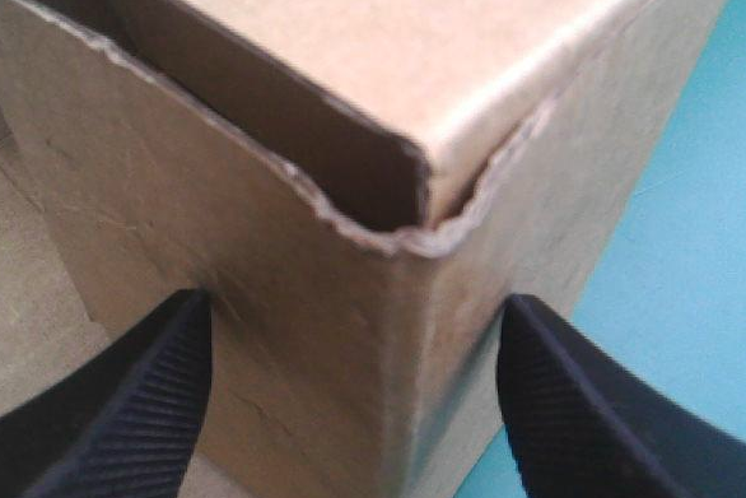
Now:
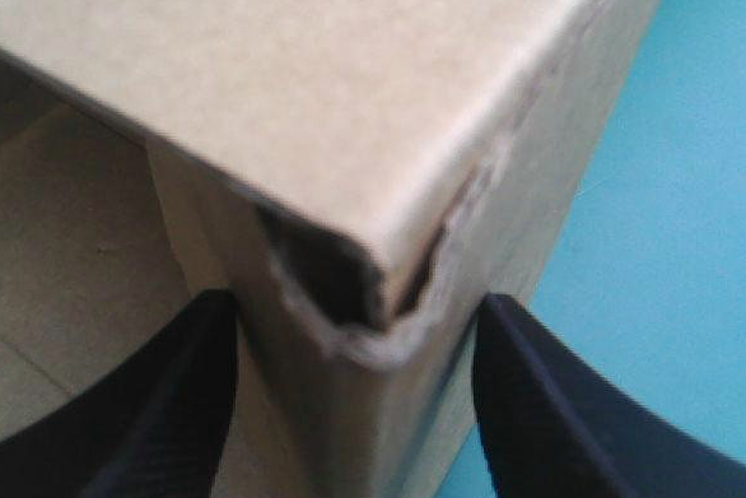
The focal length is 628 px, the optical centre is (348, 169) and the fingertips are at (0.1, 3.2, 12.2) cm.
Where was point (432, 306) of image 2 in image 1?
[474, 215]
